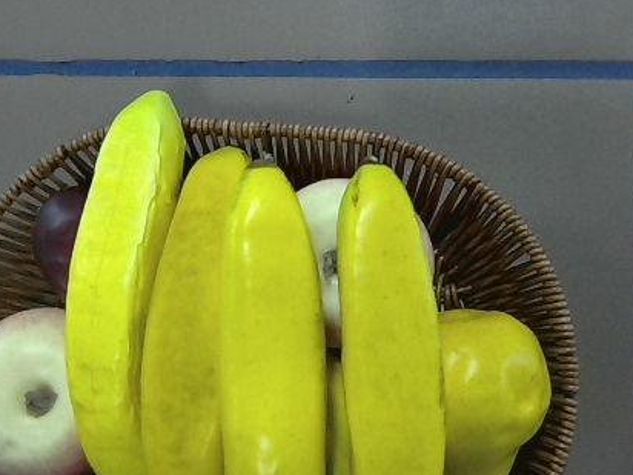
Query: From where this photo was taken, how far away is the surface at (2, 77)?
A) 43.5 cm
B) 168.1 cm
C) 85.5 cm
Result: A) 43.5 cm
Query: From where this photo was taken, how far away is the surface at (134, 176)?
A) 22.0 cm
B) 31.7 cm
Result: B) 31.7 cm
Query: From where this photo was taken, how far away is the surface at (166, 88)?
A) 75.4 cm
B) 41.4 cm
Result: B) 41.4 cm
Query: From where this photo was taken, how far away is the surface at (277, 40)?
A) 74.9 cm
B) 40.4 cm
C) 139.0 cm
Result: B) 40.4 cm
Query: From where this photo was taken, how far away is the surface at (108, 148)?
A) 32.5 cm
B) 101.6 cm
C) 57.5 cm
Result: A) 32.5 cm
